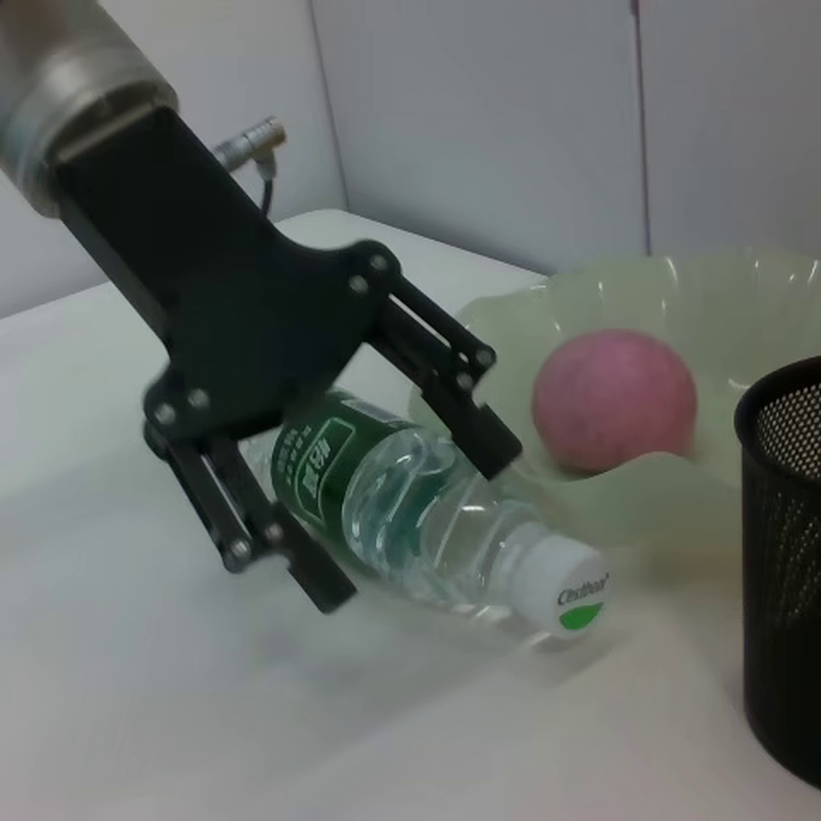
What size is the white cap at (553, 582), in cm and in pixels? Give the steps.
Physical size ≈ 3.2 cm
Endpoints: (516, 566), (604, 605)
Apparent size = √((604 − 516)² + (605 − 566)²) = 96 px
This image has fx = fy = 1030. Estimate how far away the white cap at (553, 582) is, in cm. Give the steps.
Depth = focal length × physical size / apparent size = 1030 × 3.2 / 96 = 34.3 cm
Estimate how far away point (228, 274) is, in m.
0.298
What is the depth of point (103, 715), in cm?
39.0
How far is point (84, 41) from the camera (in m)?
0.309
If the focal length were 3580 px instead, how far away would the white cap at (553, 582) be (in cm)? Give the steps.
Depth = focal length × physical size / apparent size = 3580 × 3.2 / 96 = 119.3 cm
